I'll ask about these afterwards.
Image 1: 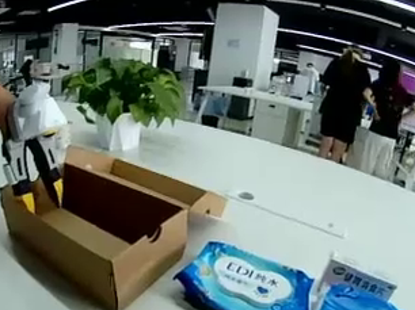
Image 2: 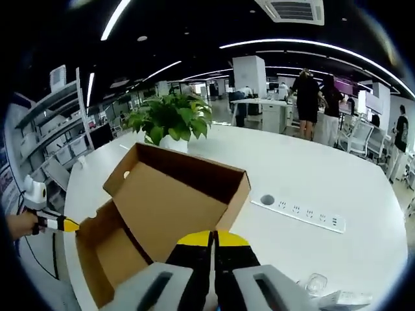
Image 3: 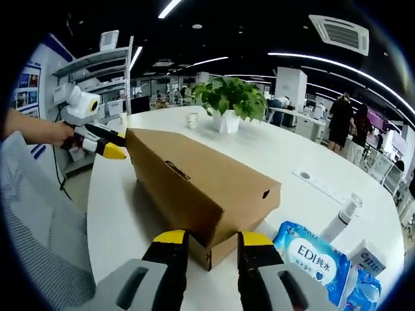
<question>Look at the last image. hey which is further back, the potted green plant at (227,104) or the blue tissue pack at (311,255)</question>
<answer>the potted green plant</answer>
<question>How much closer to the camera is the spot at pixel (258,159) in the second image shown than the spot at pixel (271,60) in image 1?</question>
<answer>544.8 cm</answer>
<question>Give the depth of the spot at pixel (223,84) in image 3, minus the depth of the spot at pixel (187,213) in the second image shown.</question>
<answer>31.9 cm</answer>
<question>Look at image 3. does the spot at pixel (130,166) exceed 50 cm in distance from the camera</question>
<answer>no</answer>
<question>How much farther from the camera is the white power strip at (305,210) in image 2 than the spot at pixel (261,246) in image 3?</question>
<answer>22.0 cm</answer>
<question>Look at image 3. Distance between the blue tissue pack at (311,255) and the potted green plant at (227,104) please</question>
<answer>56.5 cm</answer>
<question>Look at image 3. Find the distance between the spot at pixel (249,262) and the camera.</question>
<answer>6.2 cm</answer>
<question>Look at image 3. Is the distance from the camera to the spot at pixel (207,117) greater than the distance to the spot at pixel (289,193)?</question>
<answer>yes</answer>
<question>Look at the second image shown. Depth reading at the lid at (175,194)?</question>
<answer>21.3 cm</answer>
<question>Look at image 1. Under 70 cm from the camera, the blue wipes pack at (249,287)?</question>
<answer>yes</answer>
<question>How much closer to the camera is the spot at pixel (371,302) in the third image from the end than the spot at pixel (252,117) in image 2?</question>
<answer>383.7 cm</answer>
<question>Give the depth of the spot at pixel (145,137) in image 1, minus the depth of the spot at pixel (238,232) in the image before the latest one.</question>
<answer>78.5 cm</answer>
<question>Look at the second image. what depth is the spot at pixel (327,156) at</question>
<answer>51.9 cm</answer>
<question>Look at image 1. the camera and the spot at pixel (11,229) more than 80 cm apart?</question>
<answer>no</answer>
